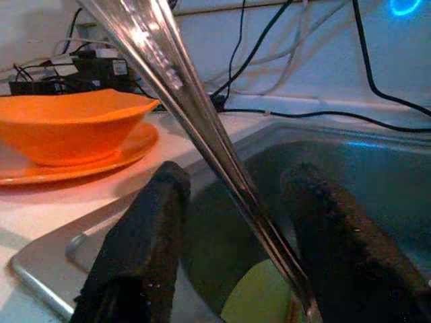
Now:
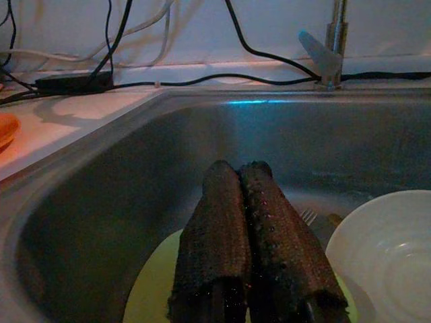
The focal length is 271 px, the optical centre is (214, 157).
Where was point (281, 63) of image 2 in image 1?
[408, 109]
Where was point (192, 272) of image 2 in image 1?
on the gripper
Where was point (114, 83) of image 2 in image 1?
[225, 107]
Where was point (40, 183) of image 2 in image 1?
hidden
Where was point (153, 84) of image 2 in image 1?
[263, 112]
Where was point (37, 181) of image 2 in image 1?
hidden
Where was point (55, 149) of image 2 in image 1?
[187, 161]
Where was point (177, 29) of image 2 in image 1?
[297, 64]
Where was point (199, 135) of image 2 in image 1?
hidden
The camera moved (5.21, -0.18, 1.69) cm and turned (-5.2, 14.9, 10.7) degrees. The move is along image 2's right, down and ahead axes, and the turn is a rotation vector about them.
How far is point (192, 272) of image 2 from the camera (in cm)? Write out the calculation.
Same point in image 1: it moves with the camera, so can't triangulate
Depth ≈ 5.6 cm
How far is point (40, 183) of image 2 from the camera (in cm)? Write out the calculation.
Same point in image 1: hidden, so can't triangulate
Depth ≈ 21.2 cm
